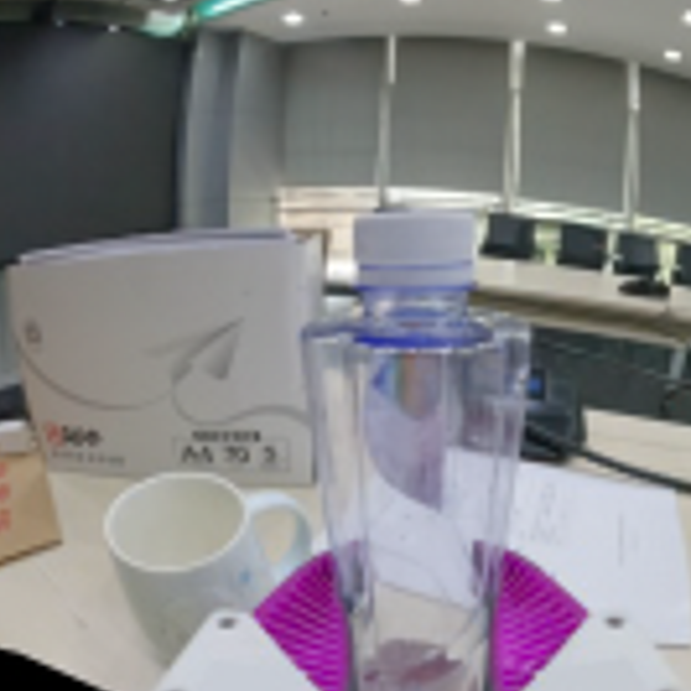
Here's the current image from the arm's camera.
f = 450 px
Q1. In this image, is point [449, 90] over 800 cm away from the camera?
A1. No

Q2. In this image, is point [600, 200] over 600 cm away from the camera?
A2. No

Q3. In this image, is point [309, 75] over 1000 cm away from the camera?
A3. No

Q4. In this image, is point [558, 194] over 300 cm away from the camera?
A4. Yes

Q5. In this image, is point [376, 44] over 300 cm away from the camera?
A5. Yes

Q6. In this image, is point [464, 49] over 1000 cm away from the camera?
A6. No

